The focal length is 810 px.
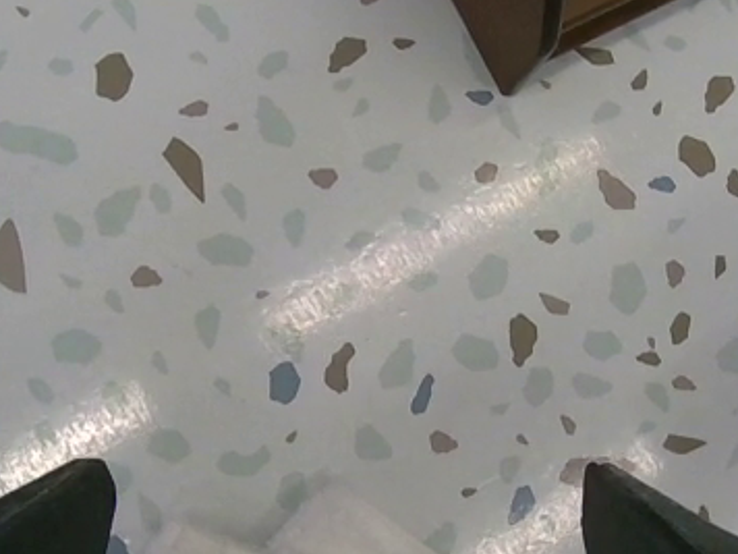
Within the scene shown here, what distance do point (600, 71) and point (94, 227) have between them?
0.21 meters

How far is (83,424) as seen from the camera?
297 millimetres

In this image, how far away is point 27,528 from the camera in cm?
11.0

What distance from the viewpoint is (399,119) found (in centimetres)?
33.1

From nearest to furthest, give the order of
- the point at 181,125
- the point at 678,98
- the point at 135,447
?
the point at 135,447 < the point at 181,125 < the point at 678,98

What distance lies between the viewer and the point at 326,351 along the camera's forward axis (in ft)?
1.02

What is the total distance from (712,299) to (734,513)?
88 mm

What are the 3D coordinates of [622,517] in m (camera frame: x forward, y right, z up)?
(0.120, 0.039, -0.037)

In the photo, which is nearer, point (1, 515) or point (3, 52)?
point (1, 515)

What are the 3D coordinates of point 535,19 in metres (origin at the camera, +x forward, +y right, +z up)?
(0.286, 0.058, 0.088)

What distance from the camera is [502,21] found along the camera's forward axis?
1.012 feet

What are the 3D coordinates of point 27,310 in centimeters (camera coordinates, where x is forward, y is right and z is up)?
(30.1, -12.6, -1.3)

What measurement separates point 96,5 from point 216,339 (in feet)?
0.46

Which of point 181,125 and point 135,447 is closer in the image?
point 135,447

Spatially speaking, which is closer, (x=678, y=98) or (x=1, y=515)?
(x=1, y=515)

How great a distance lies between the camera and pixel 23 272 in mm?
304

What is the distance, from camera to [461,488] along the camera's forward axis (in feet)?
1.01

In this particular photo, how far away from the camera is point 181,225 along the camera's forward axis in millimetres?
314

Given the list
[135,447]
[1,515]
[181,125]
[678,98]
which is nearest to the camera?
[1,515]

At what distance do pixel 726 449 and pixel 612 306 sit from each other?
0.08 meters

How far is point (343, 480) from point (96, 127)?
164 millimetres

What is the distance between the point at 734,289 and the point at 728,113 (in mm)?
77

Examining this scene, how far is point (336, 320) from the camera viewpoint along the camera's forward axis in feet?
1.03
